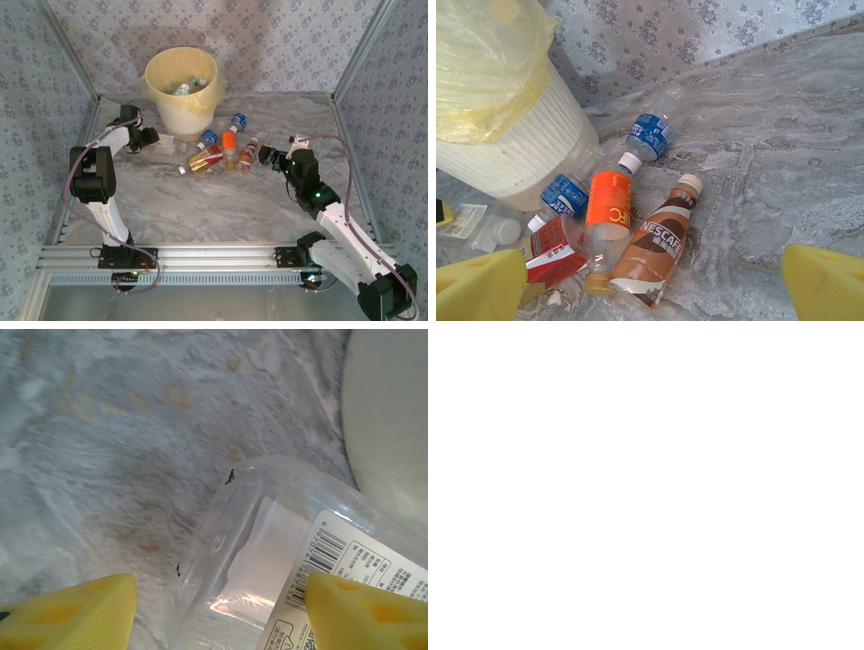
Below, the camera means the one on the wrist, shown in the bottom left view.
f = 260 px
am i left of the bin near (395,416)
Return a boolean.
True
distance camera the bin near (395,416)
In cm, please.
11.7
